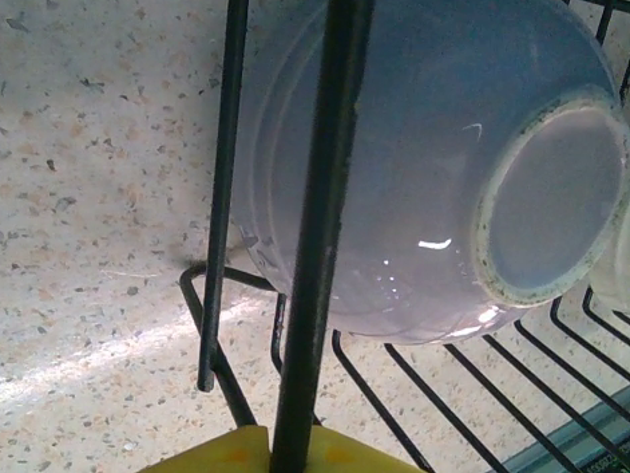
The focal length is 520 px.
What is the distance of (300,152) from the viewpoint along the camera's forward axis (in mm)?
122

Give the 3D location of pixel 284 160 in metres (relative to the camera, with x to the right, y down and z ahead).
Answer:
(-0.007, -0.018, 0.125)

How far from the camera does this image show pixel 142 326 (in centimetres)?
17.6

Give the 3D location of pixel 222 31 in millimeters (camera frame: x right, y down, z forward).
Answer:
(-29, -63, 163)

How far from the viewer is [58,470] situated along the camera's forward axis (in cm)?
17.4

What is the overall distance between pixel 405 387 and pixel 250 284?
0.109 m

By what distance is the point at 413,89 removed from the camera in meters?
0.106

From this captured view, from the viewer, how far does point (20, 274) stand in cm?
15.1

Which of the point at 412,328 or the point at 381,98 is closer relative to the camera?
the point at 381,98

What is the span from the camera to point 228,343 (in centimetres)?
19.6

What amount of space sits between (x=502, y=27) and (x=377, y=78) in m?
0.027

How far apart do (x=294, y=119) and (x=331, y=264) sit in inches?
2.59

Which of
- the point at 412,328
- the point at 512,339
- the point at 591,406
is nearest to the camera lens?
the point at 412,328

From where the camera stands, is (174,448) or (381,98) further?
(174,448)

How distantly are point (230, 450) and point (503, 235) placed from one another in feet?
0.252

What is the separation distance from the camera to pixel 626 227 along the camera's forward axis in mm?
222

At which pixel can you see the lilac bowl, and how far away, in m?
[422,146], 0.108 m

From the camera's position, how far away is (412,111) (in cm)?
10.7
